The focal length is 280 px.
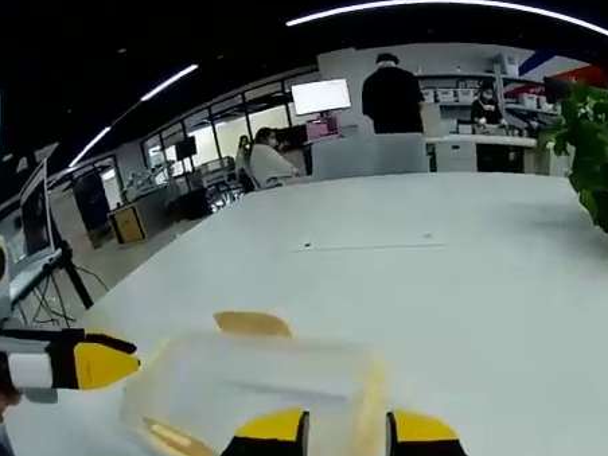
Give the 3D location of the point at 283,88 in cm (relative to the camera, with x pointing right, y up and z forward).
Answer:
(-50.0, 286.5, 526.7)

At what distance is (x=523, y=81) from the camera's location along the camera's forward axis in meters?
3.235

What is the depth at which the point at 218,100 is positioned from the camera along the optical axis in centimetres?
554.3

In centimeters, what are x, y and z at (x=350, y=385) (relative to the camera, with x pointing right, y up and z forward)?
(3.6, -13.0, 20.7)

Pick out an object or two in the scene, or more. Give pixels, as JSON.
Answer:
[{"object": "clear plastic food container", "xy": [256, 393]}]

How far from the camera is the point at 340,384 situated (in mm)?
211

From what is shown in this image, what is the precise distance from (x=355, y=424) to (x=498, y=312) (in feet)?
0.622

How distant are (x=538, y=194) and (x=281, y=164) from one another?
85.52 inches

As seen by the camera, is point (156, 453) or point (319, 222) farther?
point (319, 222)

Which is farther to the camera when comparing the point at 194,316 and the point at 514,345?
the point at 194,316

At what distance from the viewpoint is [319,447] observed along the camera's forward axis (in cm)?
15.7

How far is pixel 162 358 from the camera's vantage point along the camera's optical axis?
11.60 inches

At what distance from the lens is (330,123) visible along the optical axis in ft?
9.696

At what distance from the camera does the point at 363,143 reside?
1.018 metres

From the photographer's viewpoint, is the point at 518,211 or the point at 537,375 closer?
the point at 537,375

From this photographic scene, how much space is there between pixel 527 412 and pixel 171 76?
4.979m

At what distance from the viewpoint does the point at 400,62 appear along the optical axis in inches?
157.97

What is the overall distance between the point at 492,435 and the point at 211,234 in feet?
2.466
